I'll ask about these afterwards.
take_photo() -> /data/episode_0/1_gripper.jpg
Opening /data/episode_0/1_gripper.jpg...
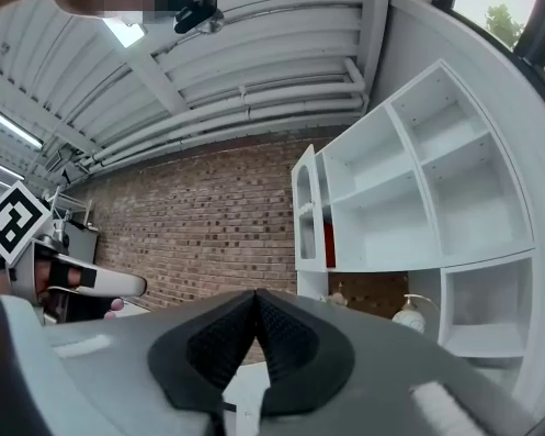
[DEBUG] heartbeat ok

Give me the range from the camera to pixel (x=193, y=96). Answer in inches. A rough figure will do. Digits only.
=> 55
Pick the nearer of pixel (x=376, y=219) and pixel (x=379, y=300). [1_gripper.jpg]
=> pixel (x=376, y=219)
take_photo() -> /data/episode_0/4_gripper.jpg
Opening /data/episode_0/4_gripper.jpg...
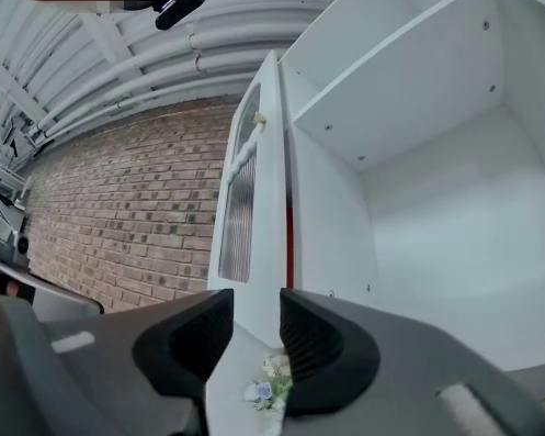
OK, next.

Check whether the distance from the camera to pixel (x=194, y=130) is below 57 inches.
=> Yes.
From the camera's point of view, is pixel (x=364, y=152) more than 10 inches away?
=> Yes.
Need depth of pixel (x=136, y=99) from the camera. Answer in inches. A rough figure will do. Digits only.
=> 35
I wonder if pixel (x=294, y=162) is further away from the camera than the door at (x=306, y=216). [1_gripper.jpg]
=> Yes.
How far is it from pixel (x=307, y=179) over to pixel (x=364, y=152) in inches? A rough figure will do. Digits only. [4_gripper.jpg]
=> 7
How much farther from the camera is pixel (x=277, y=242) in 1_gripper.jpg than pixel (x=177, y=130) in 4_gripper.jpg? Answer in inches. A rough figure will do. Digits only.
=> 14
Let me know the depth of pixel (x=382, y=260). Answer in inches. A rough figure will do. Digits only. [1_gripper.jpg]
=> 30
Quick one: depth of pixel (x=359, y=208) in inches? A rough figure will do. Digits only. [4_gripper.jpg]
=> 13
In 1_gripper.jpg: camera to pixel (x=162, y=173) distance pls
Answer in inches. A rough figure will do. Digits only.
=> 66
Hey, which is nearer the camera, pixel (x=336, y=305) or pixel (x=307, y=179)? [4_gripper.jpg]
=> pixel (x=336, y=305)
